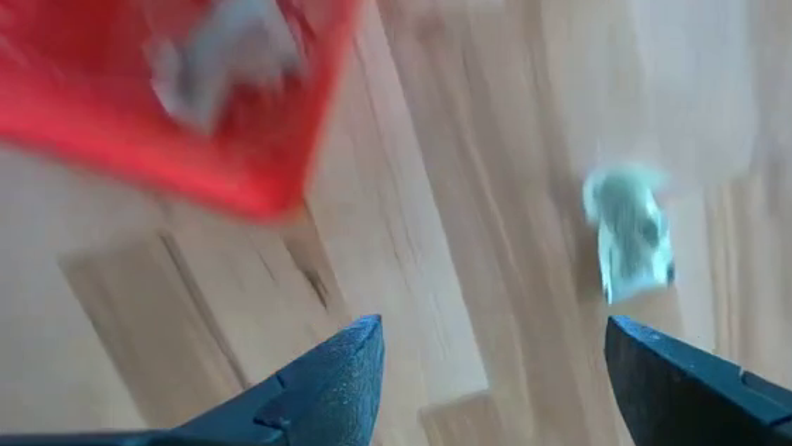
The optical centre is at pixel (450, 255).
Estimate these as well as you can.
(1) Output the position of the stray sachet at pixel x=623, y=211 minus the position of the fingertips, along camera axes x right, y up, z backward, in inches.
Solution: (2.2, 1.4, -2.8)
